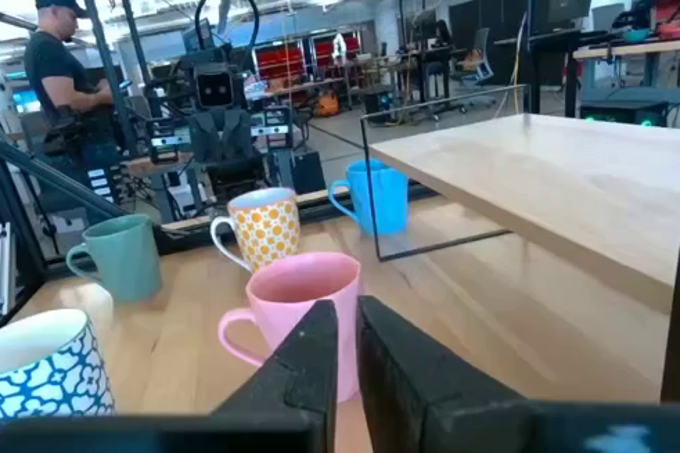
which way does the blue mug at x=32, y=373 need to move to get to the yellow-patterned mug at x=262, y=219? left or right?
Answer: right
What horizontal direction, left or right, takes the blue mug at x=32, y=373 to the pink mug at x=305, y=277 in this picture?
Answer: right
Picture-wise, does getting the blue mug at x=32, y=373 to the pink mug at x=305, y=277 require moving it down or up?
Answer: up
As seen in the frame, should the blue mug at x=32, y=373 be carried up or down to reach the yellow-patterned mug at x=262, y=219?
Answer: up
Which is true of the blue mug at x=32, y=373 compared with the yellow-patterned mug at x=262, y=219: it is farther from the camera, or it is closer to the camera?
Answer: closer
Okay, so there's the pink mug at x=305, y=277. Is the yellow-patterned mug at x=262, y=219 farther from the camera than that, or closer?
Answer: farther
